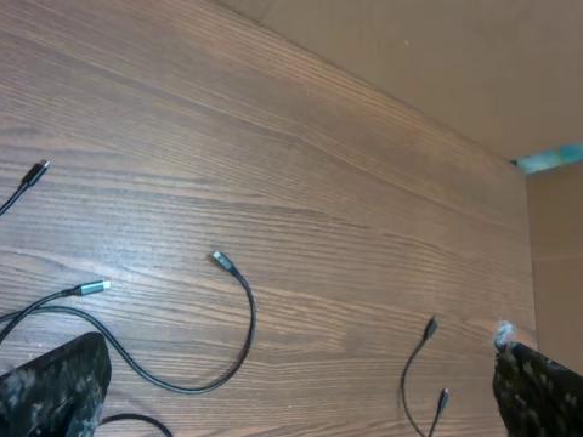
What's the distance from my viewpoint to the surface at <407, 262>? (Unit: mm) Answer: 653
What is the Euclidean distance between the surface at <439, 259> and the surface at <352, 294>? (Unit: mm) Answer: 215
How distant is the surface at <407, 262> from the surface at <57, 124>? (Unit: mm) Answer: 525
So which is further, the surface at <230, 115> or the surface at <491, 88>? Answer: surface at <491, 88>
